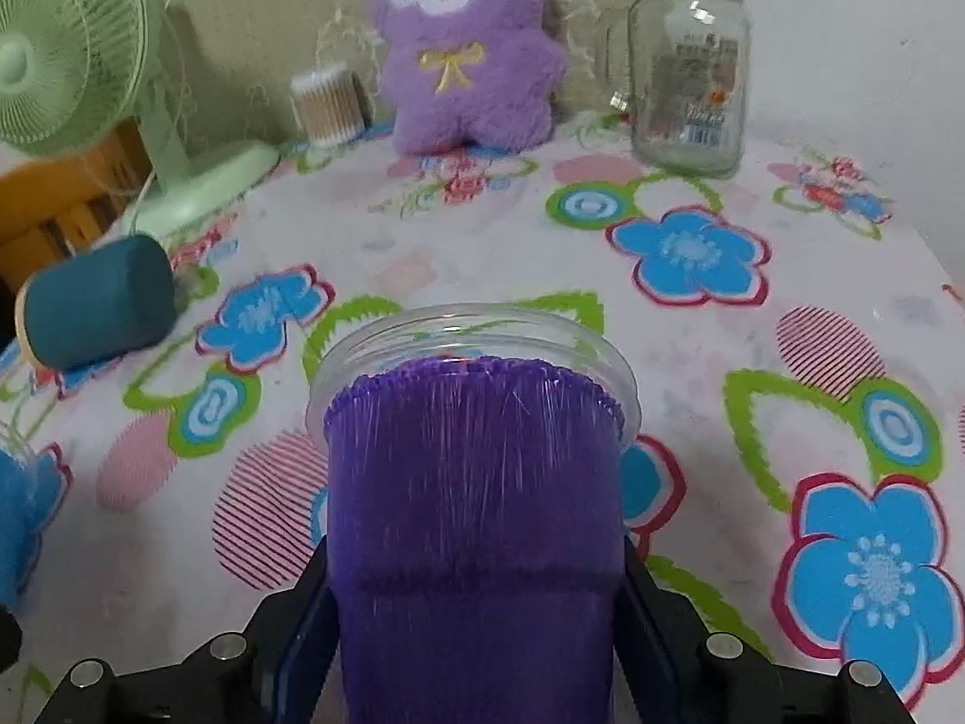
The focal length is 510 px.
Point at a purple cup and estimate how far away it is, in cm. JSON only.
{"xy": [474, 555], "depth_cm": 7.6}
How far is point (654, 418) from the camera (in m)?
0.165
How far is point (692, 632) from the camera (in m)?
0.077
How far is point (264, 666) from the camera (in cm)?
7.0
